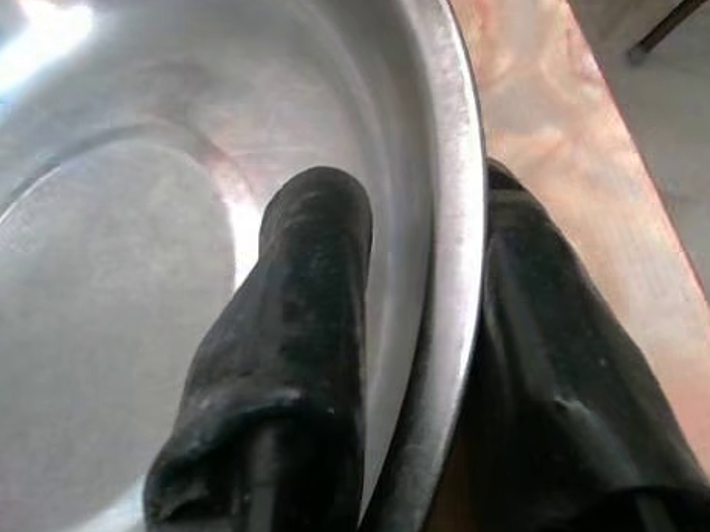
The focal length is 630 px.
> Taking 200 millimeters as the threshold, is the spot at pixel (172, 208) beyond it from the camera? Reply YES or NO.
NO
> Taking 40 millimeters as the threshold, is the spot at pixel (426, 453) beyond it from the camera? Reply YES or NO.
YES
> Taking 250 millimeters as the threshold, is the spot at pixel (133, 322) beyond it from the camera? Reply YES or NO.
NO
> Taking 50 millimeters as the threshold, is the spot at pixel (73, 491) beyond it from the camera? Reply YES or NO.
YES
